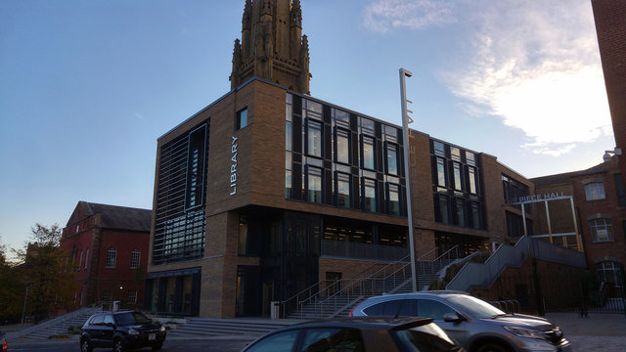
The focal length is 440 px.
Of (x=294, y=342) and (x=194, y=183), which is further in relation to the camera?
(x=194, y=183)

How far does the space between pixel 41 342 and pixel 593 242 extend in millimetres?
42794

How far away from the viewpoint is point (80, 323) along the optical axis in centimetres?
3328

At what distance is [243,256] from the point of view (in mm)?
26891

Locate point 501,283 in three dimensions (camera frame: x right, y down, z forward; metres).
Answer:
(9.57, 5.44, 22.41)

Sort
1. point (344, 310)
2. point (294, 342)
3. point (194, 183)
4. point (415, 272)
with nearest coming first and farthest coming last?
1. point (294, 342)
2. point (415, 272)
3. point (344, 310)
4. point (194, 183)

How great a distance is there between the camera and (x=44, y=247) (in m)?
42.7

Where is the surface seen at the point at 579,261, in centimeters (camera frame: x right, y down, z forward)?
(2203, 707, 3644)

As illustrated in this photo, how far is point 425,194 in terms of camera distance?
35312 mm

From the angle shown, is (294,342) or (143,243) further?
(143,243)

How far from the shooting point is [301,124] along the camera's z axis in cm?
2859

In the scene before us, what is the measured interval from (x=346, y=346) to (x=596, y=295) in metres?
36.8

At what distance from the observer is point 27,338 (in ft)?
94.0

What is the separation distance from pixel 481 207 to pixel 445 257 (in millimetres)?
7539

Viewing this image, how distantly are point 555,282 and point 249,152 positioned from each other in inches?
823

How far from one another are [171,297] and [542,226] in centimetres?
4248

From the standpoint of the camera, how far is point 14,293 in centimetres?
4172

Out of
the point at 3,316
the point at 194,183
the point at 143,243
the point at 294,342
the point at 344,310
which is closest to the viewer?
the point at 294,342

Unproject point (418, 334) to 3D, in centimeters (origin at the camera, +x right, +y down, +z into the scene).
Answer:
(106, 160, 444)

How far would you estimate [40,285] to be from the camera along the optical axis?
4175cm

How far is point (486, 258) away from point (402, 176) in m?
10.5

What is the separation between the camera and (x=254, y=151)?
25578 millimetres

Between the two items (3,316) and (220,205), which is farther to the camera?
(3,316)
